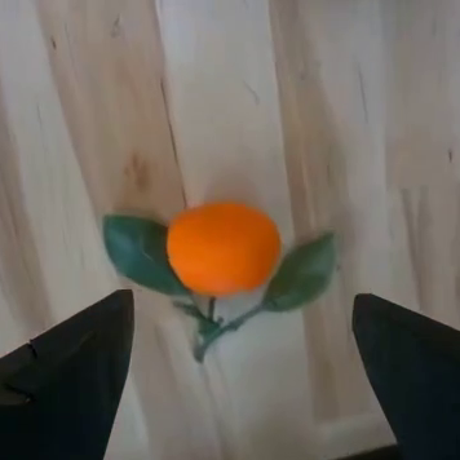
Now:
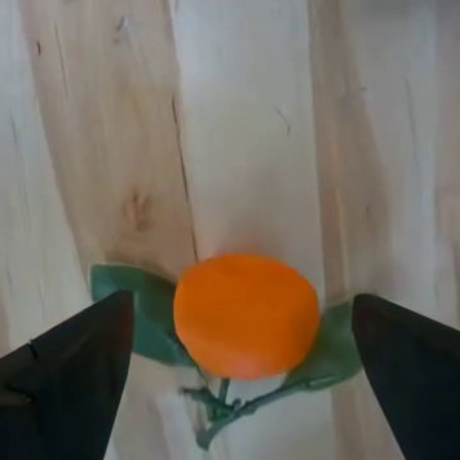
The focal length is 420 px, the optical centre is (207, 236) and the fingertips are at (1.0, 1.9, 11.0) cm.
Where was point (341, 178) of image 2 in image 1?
[303, 141]
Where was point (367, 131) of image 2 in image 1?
[324, 99]
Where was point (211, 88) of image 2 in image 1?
[192, 70]
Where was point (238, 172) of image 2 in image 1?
[217, 137]
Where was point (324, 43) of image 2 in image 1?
[284, 28]
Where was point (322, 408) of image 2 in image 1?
[295, 326]
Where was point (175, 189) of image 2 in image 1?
[166, 153]
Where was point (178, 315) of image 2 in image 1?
[171, 251]
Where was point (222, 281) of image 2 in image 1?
[206, 224]
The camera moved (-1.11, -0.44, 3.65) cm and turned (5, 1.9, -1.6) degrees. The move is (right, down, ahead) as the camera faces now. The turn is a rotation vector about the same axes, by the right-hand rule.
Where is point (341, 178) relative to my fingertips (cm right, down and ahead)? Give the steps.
In image 1: (303, 141)
Lens distortion: small
With the camera's turn undone = (303, 141) rotated by (-5, -1.9, 1.6) degrees = (289, 182)
Shift in x = 289 - 341 = -52 px
Pixels from centre = 289 - 207 = 82 px
Depth = (focal length × move right - pixels from centre × move ahead) / shift = (420 × (-1.11) - 82 × 3.65) / (-52) = (-466.2 - 299.3) / (-52) = -765.5 / (-52) = 14.7 cm
Right of the camera = (x - centre x) × depth / focal length = (341 - 207) × 14.7 / 420 = 4.7 cm
Down from the camera = (y - centre y) × depth / focal length = (178 - 236) × 14.7 / 420 = -2.0 cm
From the fingertips = (right, down, depth) - fingertips = (4.7, -2.0, 14.7) - (1.0, 1.9, 11.0) = (3.7, -3.9, 3.7) cm
Would the fingertips close on that exact spot? no
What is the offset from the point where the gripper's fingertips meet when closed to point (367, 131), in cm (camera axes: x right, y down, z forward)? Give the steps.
In image 1: (324, 99)
Lens distortion: small
With the camera's turn undone = (324, 99) rotated by (-5, -1.9, 1.6) degrees = (310, 143)
Shift in x = 310 - 367 = -57 px
Pixels from centre = 310 - 207 = 103 px
Depth = (focal length × move right - pixels from centre × move ahead) / shift = (420 × (-1.11) - 103 × 3.65) / (-57) = (-466.2 - 375.95) / (-57) = -842.15 / (-57) = 14.8 cm
Right of the camera = (x - centre x) × depth / focal length = (367 - 207) × 14.8 / 420 = 5.6 cm
Down from the camera = (y - centre y) × depth / focal length = (131 - 236) × 14.8 / 420 = -3.7 cm
From the fingertips = (right, down, depth) - fingertips = (5.6, -3.7, 14.8) - (1.0, 1.9, 11.0) = (4.6, -5.6, 3.8) cm
Would the fingertips close on that exact spot? no
